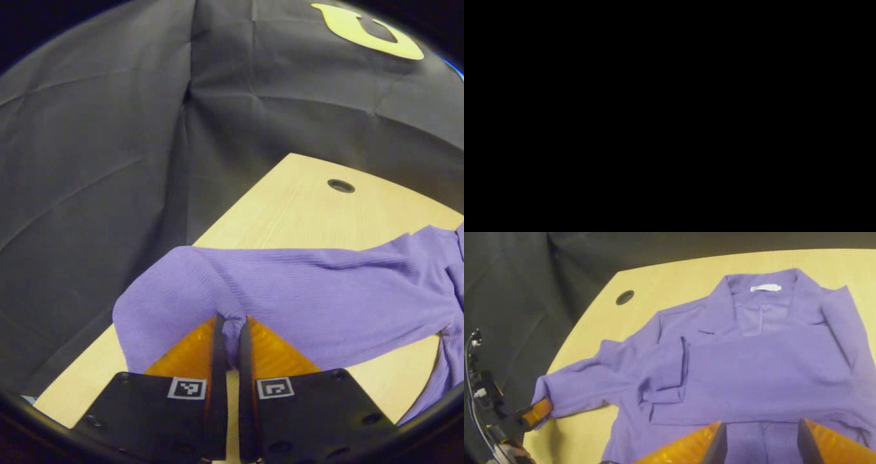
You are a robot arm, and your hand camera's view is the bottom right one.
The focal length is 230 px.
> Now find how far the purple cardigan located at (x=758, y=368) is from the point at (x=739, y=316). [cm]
11.9 cm
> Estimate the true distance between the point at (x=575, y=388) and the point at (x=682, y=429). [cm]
26.4 cm
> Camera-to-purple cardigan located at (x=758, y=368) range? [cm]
24.6 cm
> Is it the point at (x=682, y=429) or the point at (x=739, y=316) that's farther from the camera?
The point at (x=739, y=316)
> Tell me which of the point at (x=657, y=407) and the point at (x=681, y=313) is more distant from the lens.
The point at (x=681, y=313)
